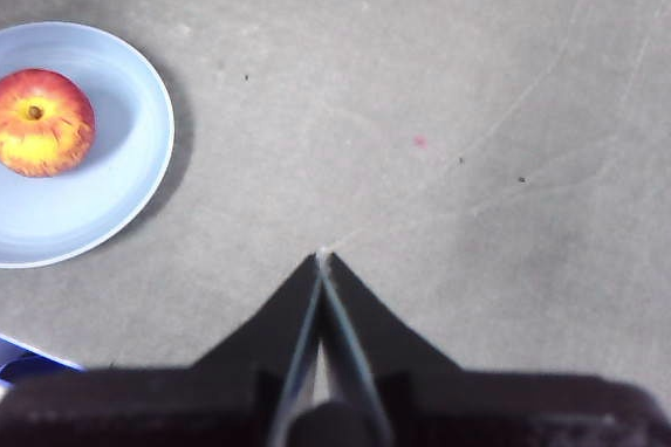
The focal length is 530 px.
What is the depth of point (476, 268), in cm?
41.8
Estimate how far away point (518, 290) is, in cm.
41.5
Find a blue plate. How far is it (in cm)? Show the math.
Pixel: (6, 219)
Edges: (57, 22), (57, 261)
Apparent span = 261 - 22 = 239 px
Physical span ≈ 19.1 cm
Depth = focal length · physical span / apparent span = 530 · 19.1 / 239 = 42.4 cm
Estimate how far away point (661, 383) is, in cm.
40.0
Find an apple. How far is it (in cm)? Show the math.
Pixel: (38, 126)
Edges: (0, 160), (74, 86)
Apparent span = √((74 - 0)² + (160 - 86)²) = 105 px
Physical span ≈ 7.0 cm
Depth = focal length · physical span / apparent span = 530 · 7.0 / 105 = 35.3 cm
